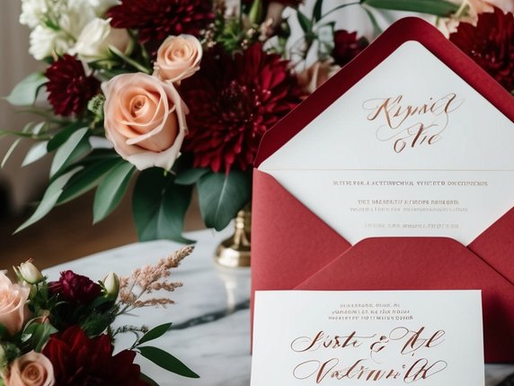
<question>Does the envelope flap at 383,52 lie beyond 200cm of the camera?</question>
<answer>No</answer>
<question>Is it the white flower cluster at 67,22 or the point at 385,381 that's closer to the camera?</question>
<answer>That would be the point at 385,381.</answer>
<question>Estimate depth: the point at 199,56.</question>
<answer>The point at 199,56 sits about 100.0cm away.</answer>
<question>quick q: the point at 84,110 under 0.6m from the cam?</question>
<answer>No</answer>
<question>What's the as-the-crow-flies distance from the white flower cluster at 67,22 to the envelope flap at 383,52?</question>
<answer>Looks like 25.5cm.</answer>
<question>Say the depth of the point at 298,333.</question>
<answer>Its depth is about 88.4cm.</answer>
